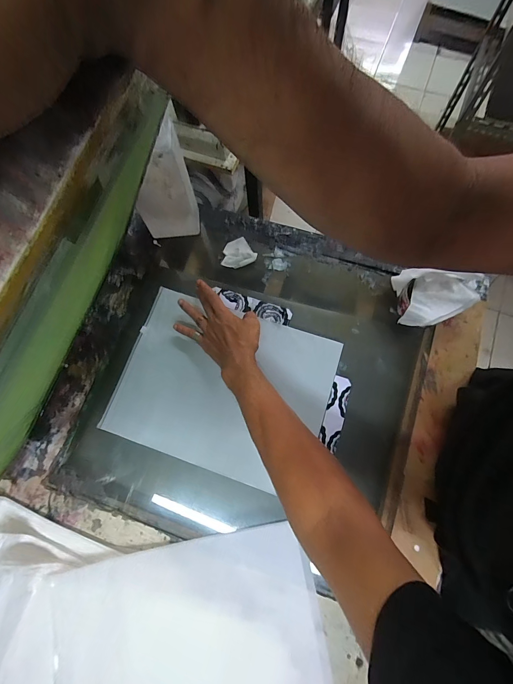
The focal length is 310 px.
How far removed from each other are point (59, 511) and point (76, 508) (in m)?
0.024

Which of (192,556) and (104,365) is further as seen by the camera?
(104,365)

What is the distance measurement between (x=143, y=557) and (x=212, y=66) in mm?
559

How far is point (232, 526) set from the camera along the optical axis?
1.535 feet

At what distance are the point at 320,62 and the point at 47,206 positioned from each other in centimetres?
11.1

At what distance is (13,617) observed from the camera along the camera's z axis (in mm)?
402

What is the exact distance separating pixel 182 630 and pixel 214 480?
0.198 meters

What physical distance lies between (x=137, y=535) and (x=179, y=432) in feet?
0.532

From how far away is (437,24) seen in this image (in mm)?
1634

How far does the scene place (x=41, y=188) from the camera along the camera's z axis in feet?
0.318

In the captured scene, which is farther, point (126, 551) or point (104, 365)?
point (104, 365)

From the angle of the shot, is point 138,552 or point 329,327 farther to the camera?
point 329,327

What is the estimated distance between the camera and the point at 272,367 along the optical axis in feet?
1.742

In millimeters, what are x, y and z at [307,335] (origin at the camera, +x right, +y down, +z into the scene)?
(89, -12, 541)

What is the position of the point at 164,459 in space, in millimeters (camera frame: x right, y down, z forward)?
(-150, 191, 496)

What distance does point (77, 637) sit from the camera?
0.414m

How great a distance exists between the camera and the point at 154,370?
21.12 inches

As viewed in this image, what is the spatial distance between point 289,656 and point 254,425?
33.5cm

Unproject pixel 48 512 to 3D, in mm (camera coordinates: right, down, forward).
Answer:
(-326, 266, 478)

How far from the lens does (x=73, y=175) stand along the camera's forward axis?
0.103 meters

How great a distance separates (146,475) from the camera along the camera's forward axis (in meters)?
0.493
